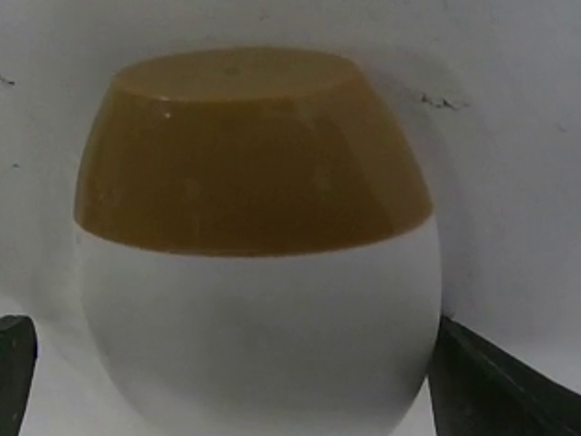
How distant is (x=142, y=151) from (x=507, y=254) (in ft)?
0.233

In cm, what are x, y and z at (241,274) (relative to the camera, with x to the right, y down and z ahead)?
(-0.8, 0.9, 11.0)

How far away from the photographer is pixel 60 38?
0.371 ft

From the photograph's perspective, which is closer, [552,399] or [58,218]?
[552,399]

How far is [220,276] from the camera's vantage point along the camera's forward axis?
0.362ft

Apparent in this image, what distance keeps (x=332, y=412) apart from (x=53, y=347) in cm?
6.6

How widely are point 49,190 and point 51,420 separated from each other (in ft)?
0.235

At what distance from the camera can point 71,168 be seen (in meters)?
0.128

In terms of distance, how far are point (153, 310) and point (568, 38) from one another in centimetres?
7.6

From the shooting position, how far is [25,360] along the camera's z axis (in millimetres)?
140

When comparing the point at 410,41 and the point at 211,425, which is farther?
the point at 211,425

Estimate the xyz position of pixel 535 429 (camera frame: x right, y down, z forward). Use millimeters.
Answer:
(30, 26, 91)

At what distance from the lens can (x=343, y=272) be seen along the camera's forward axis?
112 millimetres

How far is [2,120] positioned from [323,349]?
0.066 m

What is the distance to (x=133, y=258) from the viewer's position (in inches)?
4.43

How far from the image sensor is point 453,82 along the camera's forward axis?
4.54 inches

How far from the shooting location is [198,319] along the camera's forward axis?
0.117 metres

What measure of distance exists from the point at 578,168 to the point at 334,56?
0.152 feet

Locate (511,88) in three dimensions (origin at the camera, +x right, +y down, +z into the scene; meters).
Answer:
(0.034, -0.020, 0.115)

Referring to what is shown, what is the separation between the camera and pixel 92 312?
0.131m

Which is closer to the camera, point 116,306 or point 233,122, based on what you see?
point 233,122
